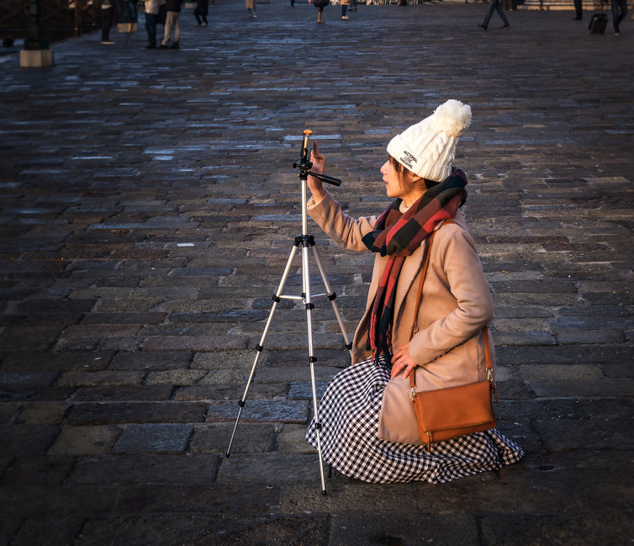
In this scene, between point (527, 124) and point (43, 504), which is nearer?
point (43, 504)

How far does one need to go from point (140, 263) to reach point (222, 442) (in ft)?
10.5

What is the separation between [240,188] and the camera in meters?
10.1

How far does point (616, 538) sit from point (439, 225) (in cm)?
128

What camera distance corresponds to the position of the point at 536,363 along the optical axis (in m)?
5.45

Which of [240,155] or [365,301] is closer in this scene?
[365,301]

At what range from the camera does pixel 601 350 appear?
5.62m

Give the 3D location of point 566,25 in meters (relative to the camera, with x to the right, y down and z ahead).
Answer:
(7.16, -7.10, 30.84)

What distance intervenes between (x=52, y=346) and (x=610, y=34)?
76.6 ft

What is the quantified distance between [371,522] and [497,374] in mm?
1681

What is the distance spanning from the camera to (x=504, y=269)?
7.27 m

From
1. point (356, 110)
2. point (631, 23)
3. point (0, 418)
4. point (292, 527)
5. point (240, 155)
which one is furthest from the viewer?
point (631, 23)

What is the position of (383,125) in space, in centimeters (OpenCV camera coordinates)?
(82, -183, 1337)

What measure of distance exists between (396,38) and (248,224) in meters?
19.2

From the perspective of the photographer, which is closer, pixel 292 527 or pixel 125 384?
pixel 292 527

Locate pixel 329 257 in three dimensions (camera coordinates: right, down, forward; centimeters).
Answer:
(9, -11, 772)

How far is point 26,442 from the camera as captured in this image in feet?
15.1

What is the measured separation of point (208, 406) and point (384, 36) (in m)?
23.7

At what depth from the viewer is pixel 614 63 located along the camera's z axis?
19275mm

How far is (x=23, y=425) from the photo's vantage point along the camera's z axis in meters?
4.78

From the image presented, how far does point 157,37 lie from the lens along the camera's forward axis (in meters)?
28.5

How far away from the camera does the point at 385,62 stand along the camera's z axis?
67.1 ft

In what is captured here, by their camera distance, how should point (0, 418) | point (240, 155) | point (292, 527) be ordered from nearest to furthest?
point (292, 527) < point (0, 418) < point (240, 155)
